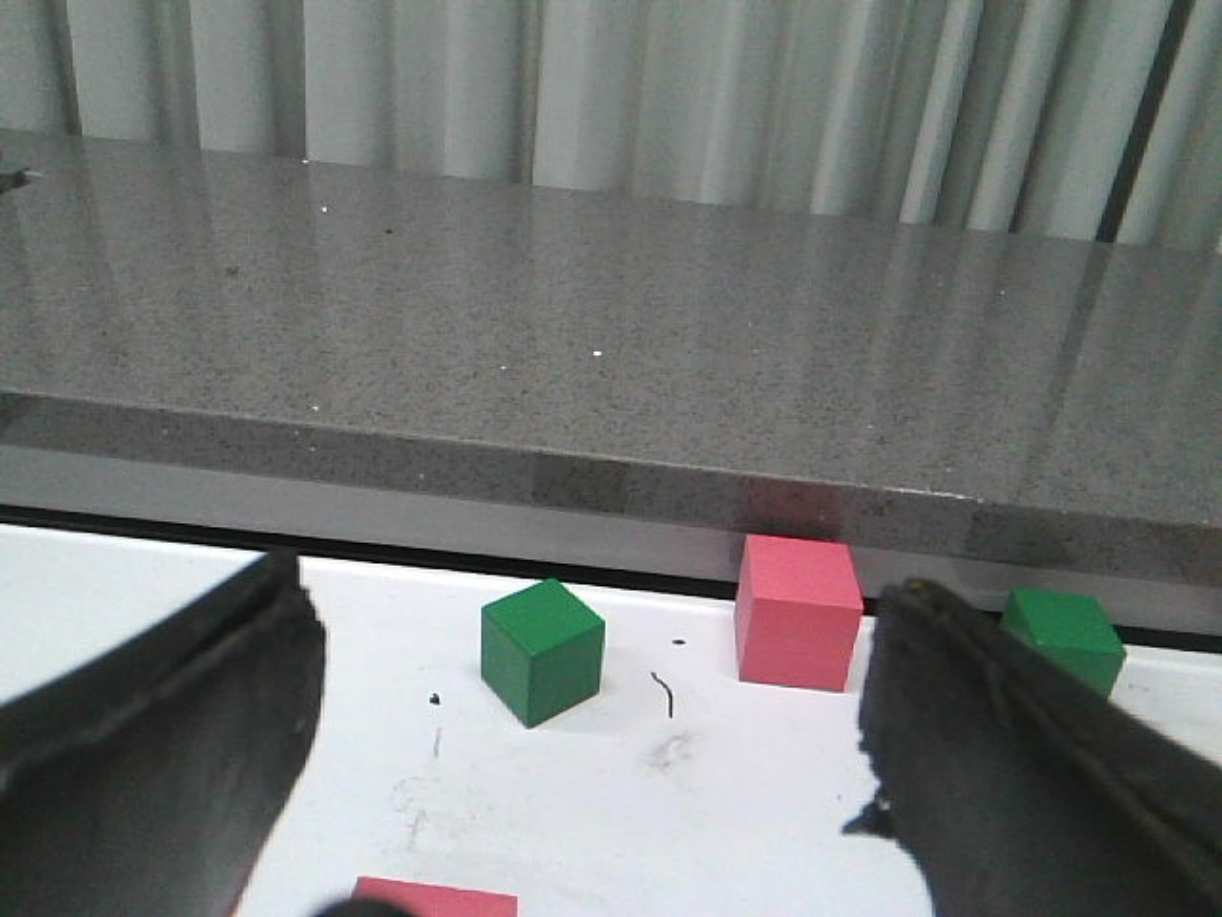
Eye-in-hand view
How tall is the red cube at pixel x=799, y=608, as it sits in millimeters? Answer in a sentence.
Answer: It's 61 millimeters tall.
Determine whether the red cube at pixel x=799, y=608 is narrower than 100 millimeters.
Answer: yes
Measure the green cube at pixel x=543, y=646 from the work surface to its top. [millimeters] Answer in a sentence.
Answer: It's 50 millimeters tall.
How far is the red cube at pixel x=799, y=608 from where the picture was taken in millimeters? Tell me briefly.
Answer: Around 505 millimeters.
